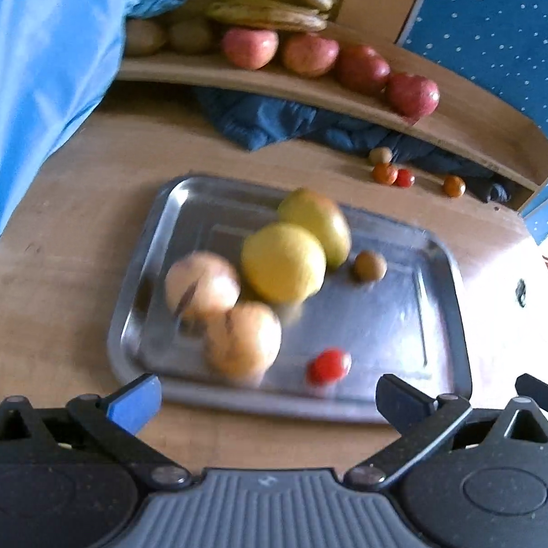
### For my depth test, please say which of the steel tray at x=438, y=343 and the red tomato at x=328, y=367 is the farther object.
The steel tray sits farther back.

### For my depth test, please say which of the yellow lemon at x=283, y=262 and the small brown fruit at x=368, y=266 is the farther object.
The small brown fruit sits farther back.

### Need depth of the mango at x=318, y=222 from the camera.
It's roughly 26.0 cm from the lens.

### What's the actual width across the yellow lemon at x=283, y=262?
I'd put it at 6.2 cm.

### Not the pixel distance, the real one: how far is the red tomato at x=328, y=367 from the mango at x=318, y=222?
My estimate is 11.1 cm.

